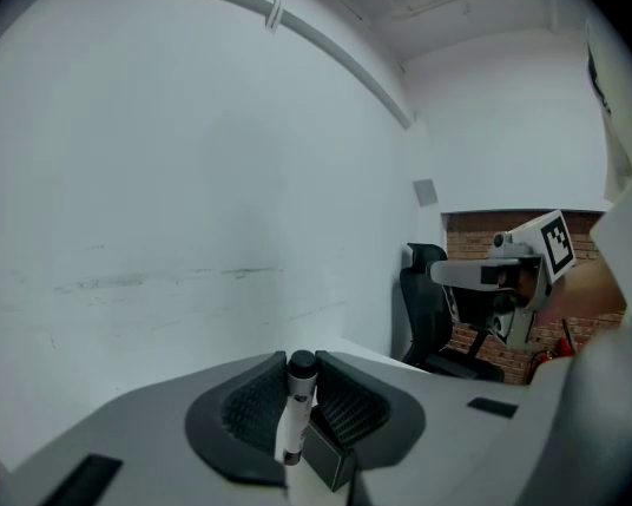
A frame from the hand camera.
### Say how far the black cap at (302,362) is from the spot at pixel (137,260). Use cm.
35.0 cm.

### Depth estimate for the black cap at (302,362), please. Use cm.
9.4 cm.

### Note to self: check how much farther the spot at pixel (252,171) is from the camera than the spot at pixel (155,263). Use cm.
14.2 cm.

### Compute the depth of the spot at pixel (210,341) in camera coordinates. Use cm.
32.2 cm.

### Quick one: depth of the spot at pixel (331,267)? Use cm.
59.0 cm.

### Tell me the distance from the viewpoint to the spot at pixel (249,137). Use cm.
38.8 cm.

